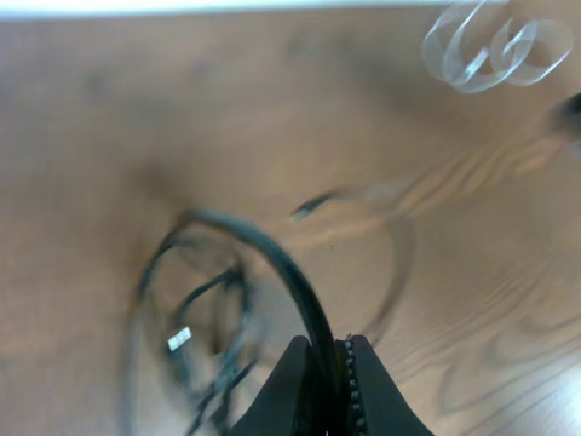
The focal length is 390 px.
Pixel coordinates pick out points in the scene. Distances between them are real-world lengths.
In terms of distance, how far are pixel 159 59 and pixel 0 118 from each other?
0.544ft

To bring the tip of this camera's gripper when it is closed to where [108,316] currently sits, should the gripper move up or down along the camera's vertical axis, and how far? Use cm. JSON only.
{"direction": "down", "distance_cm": 5.4}

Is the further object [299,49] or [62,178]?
[299,49]

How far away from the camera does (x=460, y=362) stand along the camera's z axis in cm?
44.2

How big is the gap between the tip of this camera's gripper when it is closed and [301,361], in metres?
0.019

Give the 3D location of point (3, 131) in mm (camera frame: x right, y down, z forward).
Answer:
(-267, -81, 395)

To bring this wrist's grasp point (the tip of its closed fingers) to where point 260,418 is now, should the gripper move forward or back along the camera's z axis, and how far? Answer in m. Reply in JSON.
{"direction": "back", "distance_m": 0.035}

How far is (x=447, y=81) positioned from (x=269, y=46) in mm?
287

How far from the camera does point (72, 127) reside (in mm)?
414

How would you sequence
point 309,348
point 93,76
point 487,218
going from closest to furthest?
point 309,348 < point 93,76 < point 487,218

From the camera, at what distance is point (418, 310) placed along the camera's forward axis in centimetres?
45.0

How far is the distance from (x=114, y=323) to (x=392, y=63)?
0.499m

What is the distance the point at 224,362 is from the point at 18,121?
302mm

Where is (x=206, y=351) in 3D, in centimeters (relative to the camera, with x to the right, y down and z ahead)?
(-7.7, 12.5, 37.6)

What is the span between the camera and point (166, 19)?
489 mm

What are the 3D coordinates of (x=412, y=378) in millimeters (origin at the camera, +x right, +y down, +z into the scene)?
(134, 177, 419)

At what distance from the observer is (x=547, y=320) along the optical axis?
0.498 m

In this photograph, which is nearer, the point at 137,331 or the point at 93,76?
the point at 137,331

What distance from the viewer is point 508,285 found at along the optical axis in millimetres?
500

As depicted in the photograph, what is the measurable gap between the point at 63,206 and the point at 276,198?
0.673 ft

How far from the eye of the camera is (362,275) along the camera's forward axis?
0.446 metres

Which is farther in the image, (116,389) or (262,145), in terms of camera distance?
(262,145)

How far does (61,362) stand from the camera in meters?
0.344

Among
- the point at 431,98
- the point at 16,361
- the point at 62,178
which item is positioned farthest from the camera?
the point at 431,98

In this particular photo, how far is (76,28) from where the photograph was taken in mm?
452

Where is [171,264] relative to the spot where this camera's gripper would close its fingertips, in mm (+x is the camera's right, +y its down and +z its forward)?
(-123, 11, 299)

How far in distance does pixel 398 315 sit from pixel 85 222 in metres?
0.337
